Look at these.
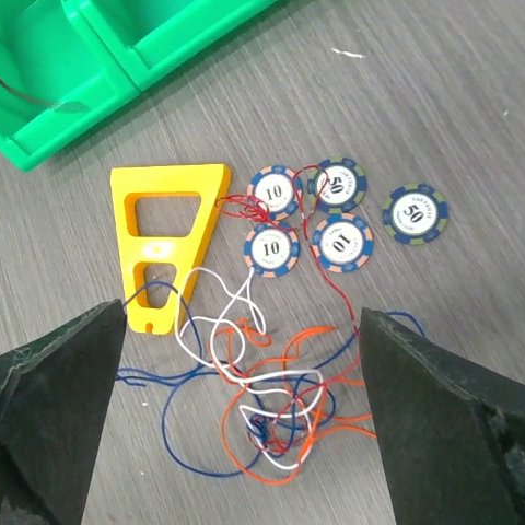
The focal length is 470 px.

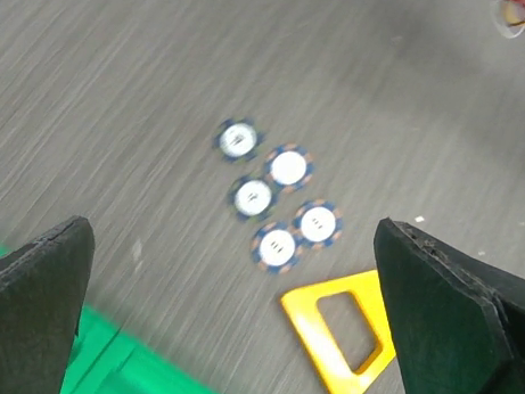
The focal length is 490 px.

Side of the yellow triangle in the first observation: left.
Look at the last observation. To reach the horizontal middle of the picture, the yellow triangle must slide left.
